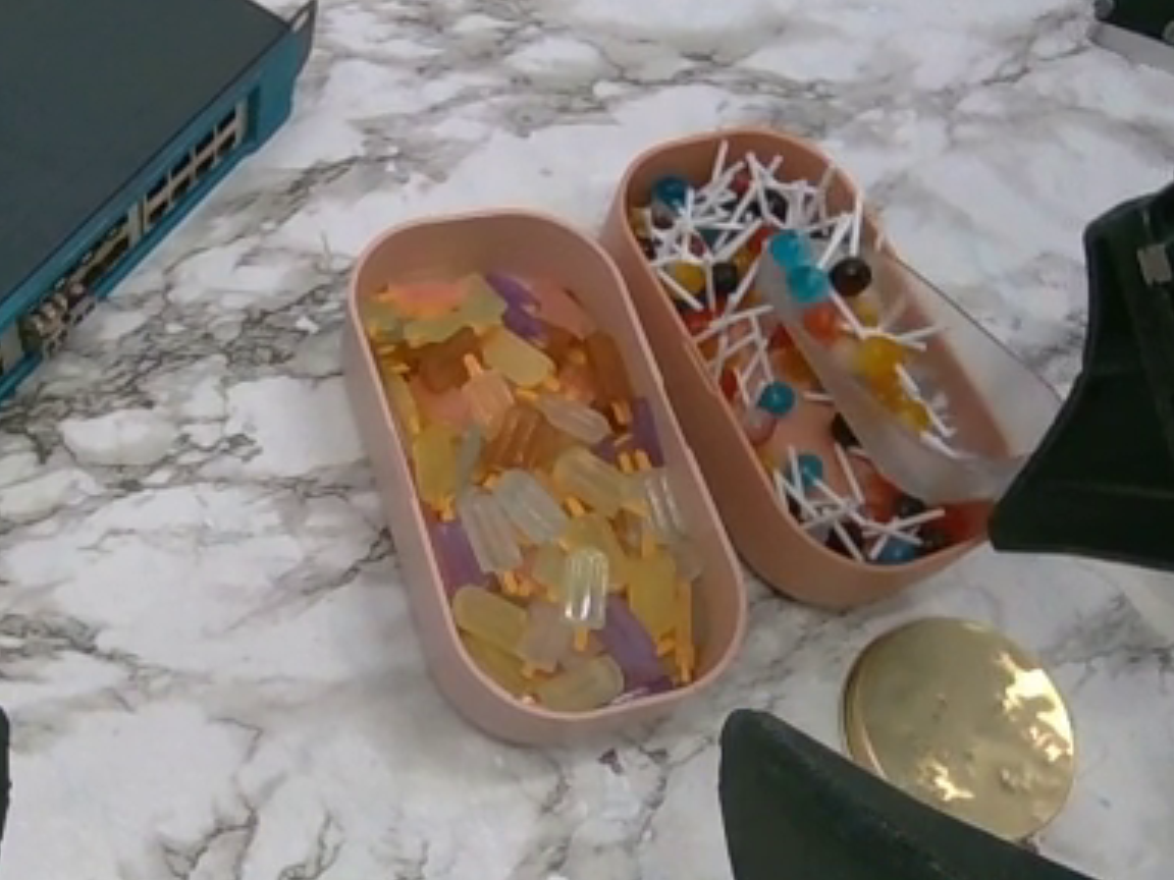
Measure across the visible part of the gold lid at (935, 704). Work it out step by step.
True size: about 8.3 cm
Endpoints: (857, 665), (1070, 771)
Size in pixels = sqrt((1070 - 857)^2 + (771 - 665)^2) = 238 px
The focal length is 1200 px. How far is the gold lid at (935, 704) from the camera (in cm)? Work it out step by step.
Distance from the camera = focal length * true size / size in pixels = 1200 * 8.3 / 238 = 41.8 cm
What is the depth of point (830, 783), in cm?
11.4
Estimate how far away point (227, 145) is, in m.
0.462
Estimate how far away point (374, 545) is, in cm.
42.3
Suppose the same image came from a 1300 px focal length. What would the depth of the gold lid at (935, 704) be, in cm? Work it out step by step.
Distance from the camera = focal length * true size / size in pixels = 1300 * 8.3 / 238 = 45.3 cm
